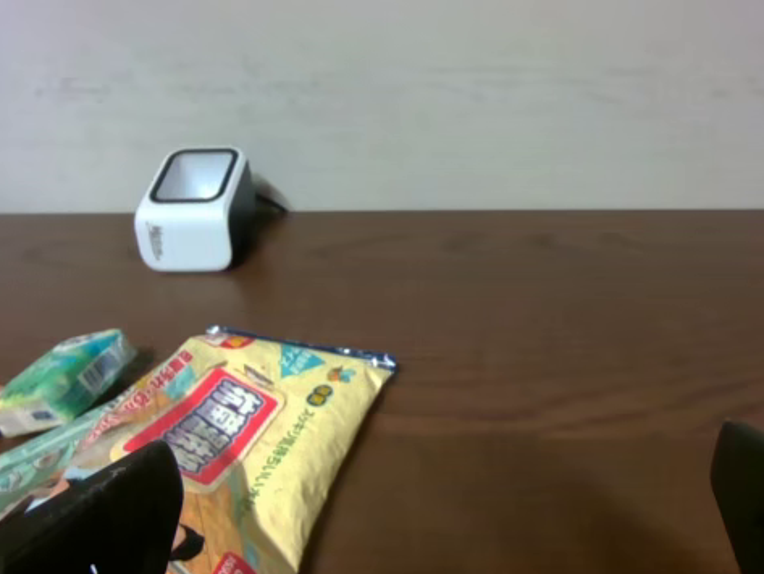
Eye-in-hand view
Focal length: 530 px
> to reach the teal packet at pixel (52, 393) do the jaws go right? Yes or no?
no
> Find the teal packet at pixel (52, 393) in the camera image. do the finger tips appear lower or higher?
lower
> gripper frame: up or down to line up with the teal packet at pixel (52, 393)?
down
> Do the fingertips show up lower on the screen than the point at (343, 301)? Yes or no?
yes
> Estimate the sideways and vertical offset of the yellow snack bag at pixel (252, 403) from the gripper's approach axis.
left: 10.1 cm, then down: 10.8 cm
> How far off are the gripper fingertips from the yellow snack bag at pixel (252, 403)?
22.2 cm
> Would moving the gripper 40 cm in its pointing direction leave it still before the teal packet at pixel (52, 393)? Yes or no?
no
